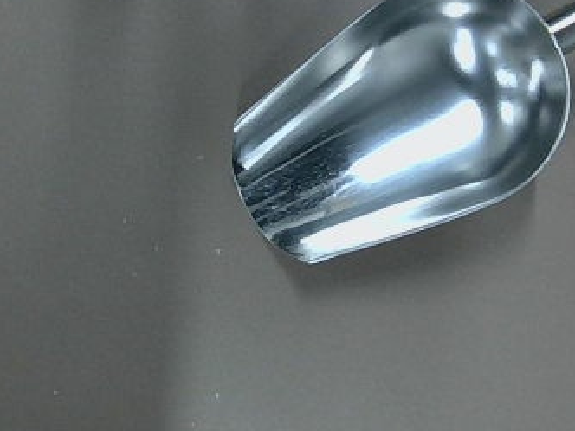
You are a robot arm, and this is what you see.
1. How far does the spot at pixel column 298, row 225 lie from the point of view of this shot?
It's about 35.0 cm away.
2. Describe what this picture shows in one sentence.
A shiny metal scoop lies on a plain grey-brown surface, with part of it cut off by the edge of the picture.
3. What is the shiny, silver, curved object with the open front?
It is a metal scoop.
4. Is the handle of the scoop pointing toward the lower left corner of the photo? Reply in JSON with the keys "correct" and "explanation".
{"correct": false, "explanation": "The scoop's handle points toward the upper right, not the lower left."}
